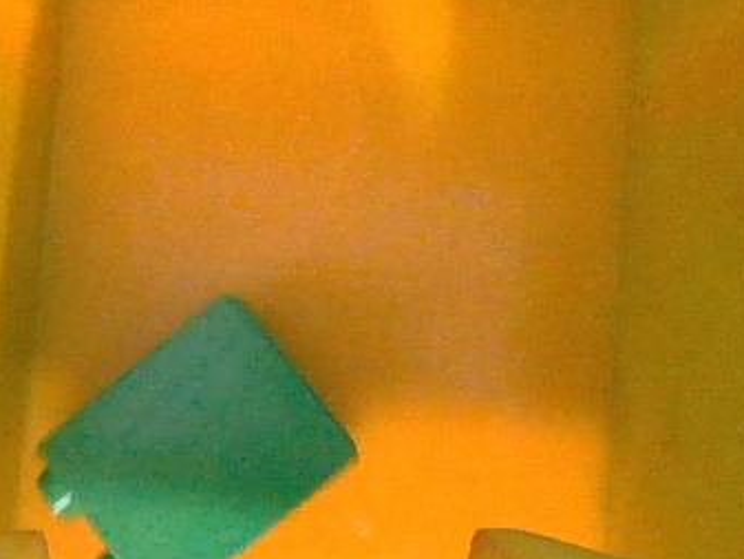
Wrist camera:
**Which way, left or right, should the green lego at (210, 438) be dragged across the image to reach the orange-yellow plastic bin at (504, 47)?
a) right
b) left**
a) right

**Is the 7.5 cm opening of the gripper wide enough for the green lego at (210, 438)?
a) No
b) Yes**
b) Yes

**Which direction in the image, down or up, should the green lego at (210, 438) be moved toward the orange-yellow plastic bin at (504, 47)?
a) down
b) up**
b) up

